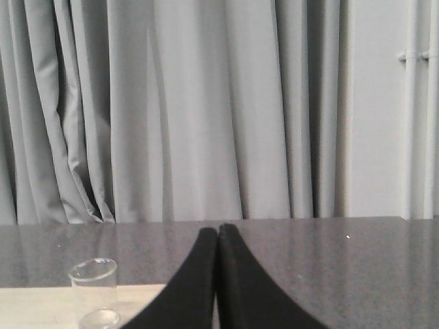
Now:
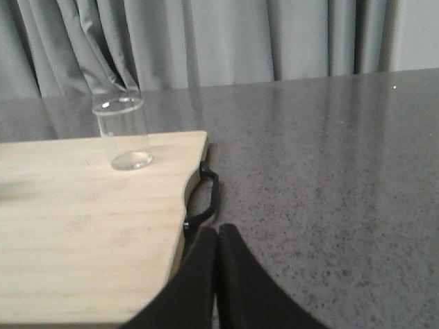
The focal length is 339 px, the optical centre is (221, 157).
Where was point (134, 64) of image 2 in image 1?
[113, 198]
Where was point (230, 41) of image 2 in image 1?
[204, 183]
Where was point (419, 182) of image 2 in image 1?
out of view
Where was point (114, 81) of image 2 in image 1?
[92, 213]
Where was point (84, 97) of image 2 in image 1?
[60, 227]
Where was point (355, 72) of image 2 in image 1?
[314, 215]
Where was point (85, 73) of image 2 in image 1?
[65, 205]
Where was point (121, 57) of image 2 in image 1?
[102, 192]
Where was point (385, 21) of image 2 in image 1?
[336, 175]
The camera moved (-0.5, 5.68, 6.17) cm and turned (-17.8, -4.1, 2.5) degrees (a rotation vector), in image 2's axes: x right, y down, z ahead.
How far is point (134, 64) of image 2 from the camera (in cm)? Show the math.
In image 1: (113, 198)
Lens distortion: small
Without the rotation = (113, 198) rotated by (17.8, 4.1, -2.5) degrees = (138, 96)
Shift in y = 96 − 64 = 32 px
Pixels from centre = 96 − 157 = -61 px
Depth = (focal length × move down − pixels from centre × move ahead) / shift = (339 × 5.68 − (-61) × 6.17) / 32 = (1925.52 − (-376.37)) / 32 = 2301.89 / 32 = 71.9 cm
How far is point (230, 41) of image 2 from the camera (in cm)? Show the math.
In image 1: (204, 183)
Lens distortion: small
Without the rotation = (204, 183) rotated by (17.8, 4.1, -2.5) degrees = (227, 76)
Shift in y = 76 − 41 = 35 px
Pixels from centre = 76 − 157 = -81 px
Depth = (focal length × move down − pixels from centre × move ahead) / shift = (339 × 5.68 − (-81) × 6.17) / 35 = (1925.52 − (-499.77)) / 35 = 2425.29 / 35 = 69.3 cm
